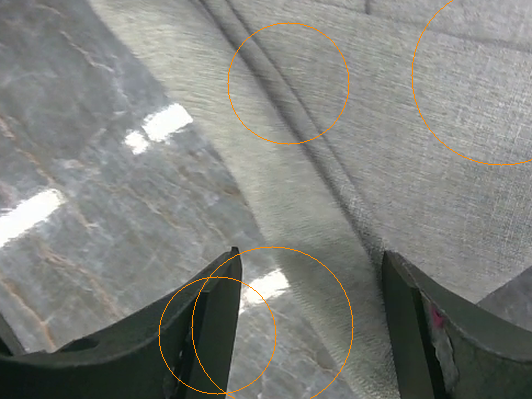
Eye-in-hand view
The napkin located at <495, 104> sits ten centimetres from the gripper's fingertips.
